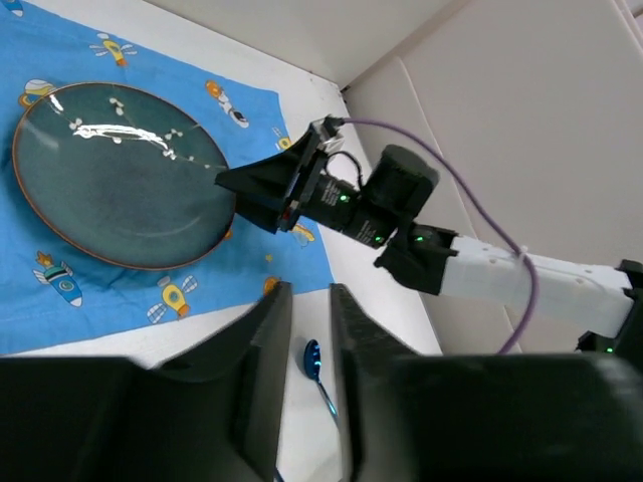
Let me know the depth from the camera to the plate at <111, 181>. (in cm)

40.1

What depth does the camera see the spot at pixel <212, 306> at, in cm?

44.8

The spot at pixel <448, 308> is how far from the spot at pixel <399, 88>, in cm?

52.2

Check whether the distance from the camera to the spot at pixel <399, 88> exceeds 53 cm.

yes

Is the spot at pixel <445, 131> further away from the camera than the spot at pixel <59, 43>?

yes

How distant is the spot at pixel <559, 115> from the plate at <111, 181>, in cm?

77.0

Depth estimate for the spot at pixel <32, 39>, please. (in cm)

39.7

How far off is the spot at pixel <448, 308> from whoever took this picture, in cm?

89.6

